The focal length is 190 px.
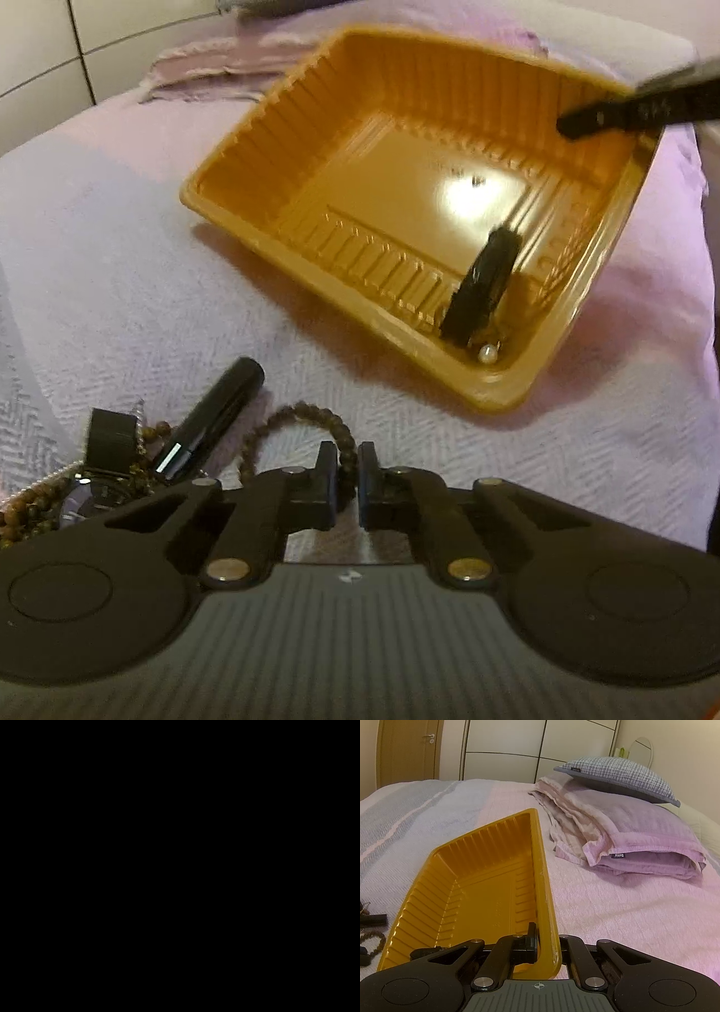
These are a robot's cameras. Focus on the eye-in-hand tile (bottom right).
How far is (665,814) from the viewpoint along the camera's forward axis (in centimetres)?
43.2

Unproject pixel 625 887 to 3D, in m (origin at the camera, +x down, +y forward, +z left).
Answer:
(0.046, 0.389, -0.190)

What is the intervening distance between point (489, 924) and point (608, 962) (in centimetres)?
16.4

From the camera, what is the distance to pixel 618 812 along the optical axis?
0.39 metres

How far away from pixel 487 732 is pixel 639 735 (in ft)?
5.51

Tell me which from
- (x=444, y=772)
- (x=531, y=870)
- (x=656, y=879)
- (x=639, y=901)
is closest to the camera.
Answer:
(x=531, y=870)

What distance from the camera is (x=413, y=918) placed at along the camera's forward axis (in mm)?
205

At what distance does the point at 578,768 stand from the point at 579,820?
0.21 m

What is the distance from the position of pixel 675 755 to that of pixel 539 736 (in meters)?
1.45

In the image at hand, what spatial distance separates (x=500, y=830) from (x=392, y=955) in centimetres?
24.1

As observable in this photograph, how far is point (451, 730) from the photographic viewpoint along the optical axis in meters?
1.52

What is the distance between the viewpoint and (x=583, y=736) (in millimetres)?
1854

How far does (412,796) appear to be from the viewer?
28.68 inches

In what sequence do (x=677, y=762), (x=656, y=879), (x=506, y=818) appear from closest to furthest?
(x=506, y=818)
(x=656, y=879)
(x=677, y=762)

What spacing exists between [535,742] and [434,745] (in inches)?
45.06

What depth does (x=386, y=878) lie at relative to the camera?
0.872 ft

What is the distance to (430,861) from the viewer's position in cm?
28.5

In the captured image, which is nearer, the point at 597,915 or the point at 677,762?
the point at 597,915

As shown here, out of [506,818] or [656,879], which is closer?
[506,818]

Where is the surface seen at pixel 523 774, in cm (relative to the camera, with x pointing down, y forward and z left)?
(-108.1, 203.6, 19.3)

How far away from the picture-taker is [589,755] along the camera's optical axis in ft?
6.58

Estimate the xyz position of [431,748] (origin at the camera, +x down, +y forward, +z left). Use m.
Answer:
(-1.348, 1.557, 1.199)

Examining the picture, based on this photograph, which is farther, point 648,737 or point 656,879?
point 648,737
